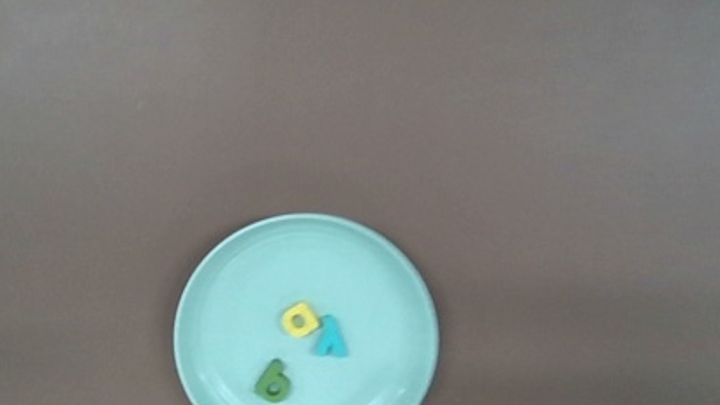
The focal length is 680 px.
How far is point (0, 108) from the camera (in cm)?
51.4
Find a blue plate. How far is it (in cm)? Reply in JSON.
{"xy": [349, 402], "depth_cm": 54.1}
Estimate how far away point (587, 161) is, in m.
0.51
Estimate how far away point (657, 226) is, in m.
0.52
